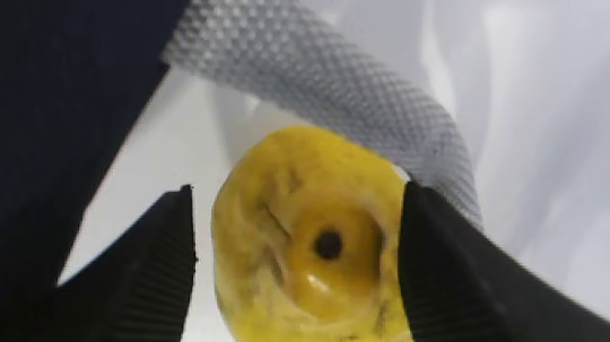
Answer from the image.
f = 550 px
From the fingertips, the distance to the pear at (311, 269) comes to 10 millimetres.
